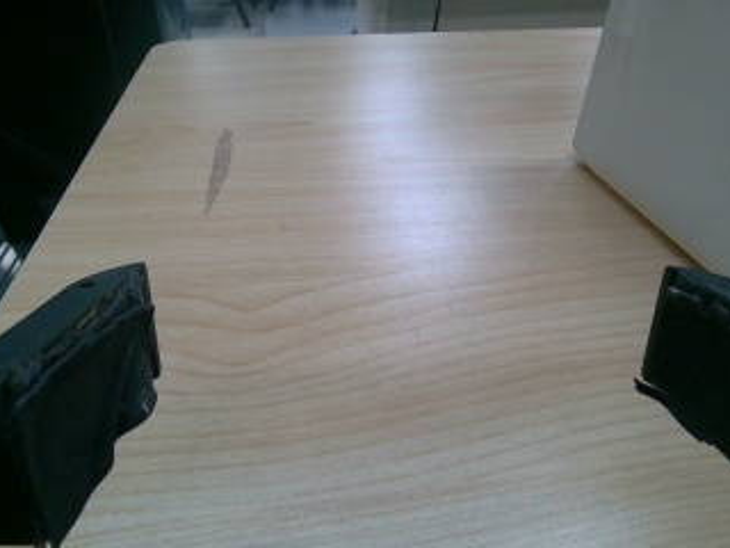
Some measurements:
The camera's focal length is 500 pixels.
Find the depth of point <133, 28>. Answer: 1.067 m
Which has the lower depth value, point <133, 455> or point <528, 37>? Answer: Point <133, 455>
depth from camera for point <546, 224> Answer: 0.224 m
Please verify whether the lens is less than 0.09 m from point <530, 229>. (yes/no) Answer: No
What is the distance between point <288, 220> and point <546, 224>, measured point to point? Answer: 0.116 m
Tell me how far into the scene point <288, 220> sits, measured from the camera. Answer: 0.223 m
